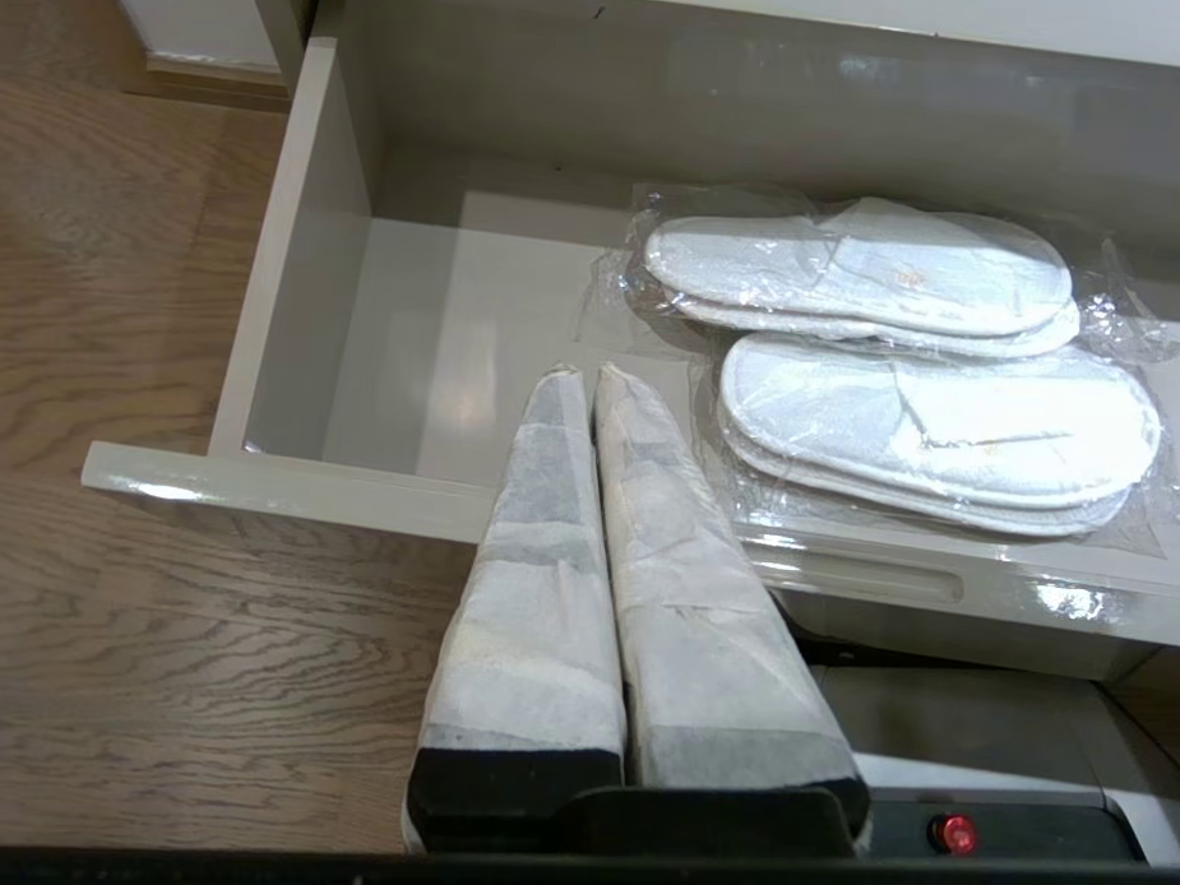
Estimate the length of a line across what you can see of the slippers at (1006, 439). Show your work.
Real size ≈ 26.2 cm
Edge pixels: (730, 428), (1157, 445)
Size in pixels = sqrt((1157 - 730)^2 + (445 - 428)^2) = 427 px
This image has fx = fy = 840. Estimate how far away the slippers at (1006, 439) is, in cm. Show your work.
Distance from the camera = focal length * real size / size in pixels = 840 * 26.2 / 427 = 51.5 cm
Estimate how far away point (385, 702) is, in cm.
88.9
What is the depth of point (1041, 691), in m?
0.650
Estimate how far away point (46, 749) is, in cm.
87.6
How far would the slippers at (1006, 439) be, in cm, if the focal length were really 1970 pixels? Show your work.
Distance from the camera = focal length * real size / size in pixels = 1970 * 26.2 / 427 = 120.9 cm
